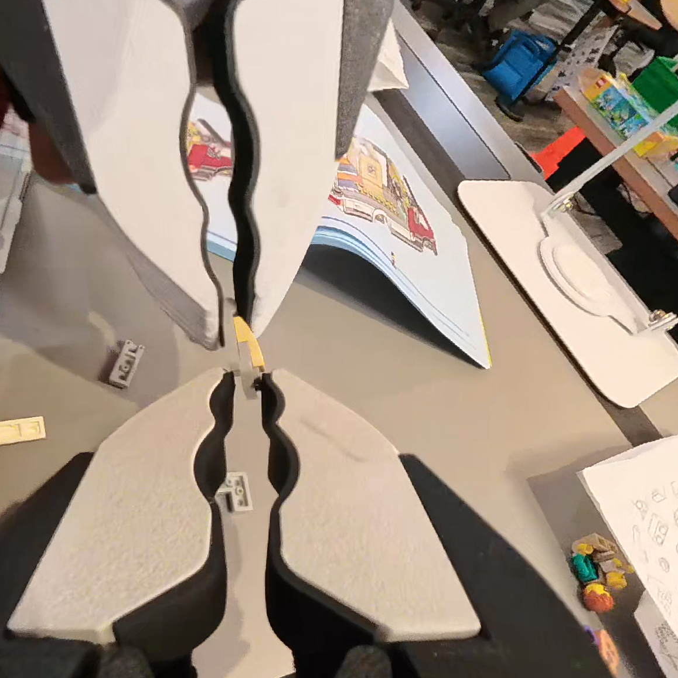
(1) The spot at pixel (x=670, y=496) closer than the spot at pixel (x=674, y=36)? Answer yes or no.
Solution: Yes
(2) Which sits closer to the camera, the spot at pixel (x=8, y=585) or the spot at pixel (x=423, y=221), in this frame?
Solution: The spot at pixel (x=8, y=585), it seems.
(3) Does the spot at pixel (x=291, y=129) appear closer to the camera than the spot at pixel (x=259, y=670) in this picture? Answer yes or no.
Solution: Yes
